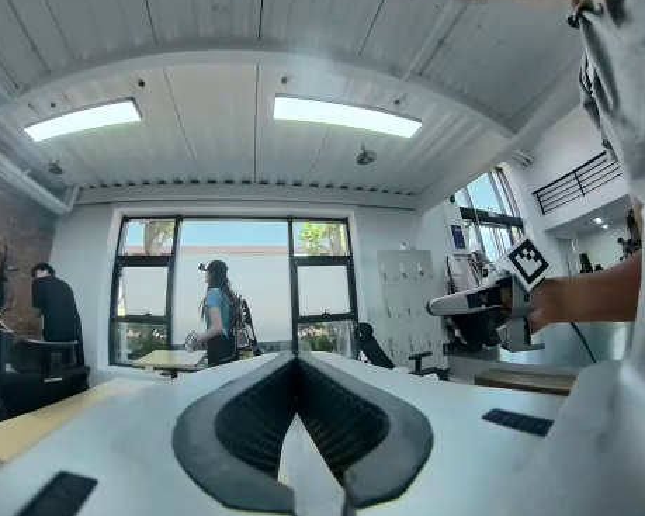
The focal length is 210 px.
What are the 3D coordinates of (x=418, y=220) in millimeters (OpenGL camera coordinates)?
(1685, 650, -3620)

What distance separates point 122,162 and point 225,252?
1.804 meters

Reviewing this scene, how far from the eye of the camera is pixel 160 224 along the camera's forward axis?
2.607 meters

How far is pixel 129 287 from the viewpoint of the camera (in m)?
2.277

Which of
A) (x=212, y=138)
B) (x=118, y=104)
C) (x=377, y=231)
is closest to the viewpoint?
(x=118, y=104)

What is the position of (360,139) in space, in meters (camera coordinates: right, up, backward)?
(0.436, 1.266, -2.124)

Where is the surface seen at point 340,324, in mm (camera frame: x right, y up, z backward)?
(280, -974, -3102)

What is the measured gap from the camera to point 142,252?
244.2cm

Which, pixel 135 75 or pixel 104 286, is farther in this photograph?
pixel 104 286

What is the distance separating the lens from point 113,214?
209.3 centimetres

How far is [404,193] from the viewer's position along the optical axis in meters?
3.433

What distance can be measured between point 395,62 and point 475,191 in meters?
4.986

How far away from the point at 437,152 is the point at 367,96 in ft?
4.366

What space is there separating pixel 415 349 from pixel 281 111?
112.73 inches

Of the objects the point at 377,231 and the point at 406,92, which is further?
the point at 377,231

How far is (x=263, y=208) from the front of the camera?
9.287 ft

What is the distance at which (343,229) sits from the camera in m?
3.468

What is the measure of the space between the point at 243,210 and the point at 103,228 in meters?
2.072

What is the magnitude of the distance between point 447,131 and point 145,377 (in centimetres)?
455.3

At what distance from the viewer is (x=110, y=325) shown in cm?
199.8

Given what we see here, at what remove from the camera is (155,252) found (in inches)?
98.59

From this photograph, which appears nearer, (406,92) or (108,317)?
(406,92)

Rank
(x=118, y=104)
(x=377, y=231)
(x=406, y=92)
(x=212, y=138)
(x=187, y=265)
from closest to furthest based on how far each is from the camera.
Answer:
1. (x=118, y=104)
2. (x=406, y=92)
3. (x=212, y=138)
4. (x=187, y=265)
5. (x=377, y=231)
